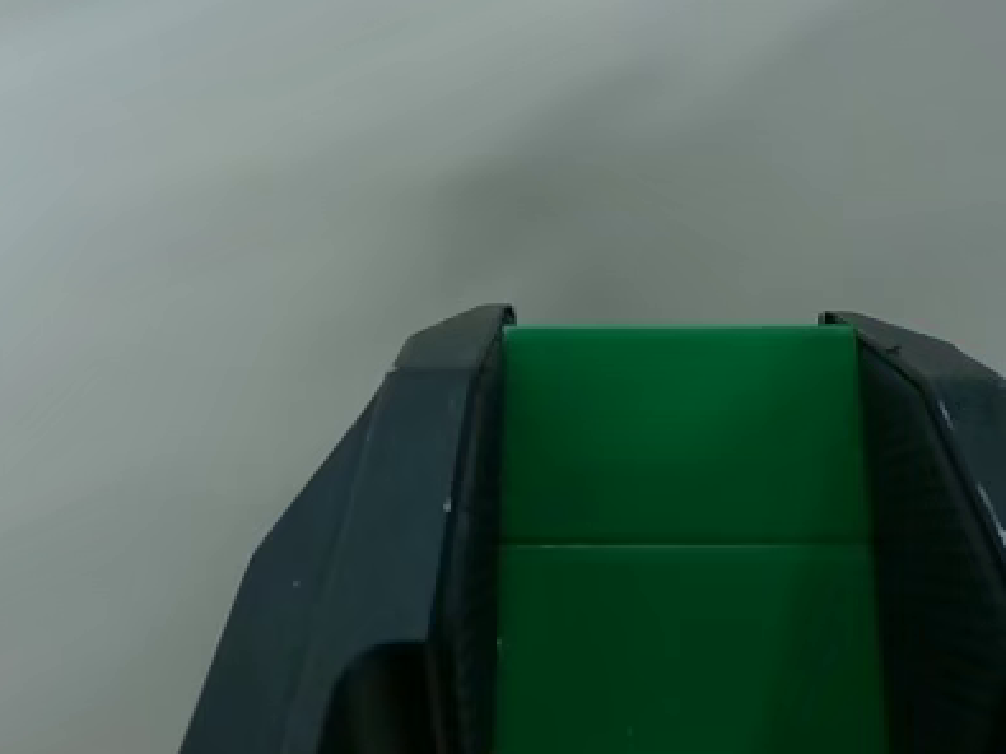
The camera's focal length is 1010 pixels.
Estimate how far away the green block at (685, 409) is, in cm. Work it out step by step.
Real span ≈ 1.8 cm
Endpoints: (685, 329), (685, 543)
Apparent span = 543 − 329 = 214 px
Depth = focal length × real span / apparent span = 1010 × 1.8 / 214 = 8.5 cm
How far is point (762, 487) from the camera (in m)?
0.083
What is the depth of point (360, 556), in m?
0.062
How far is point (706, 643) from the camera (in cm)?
7.9
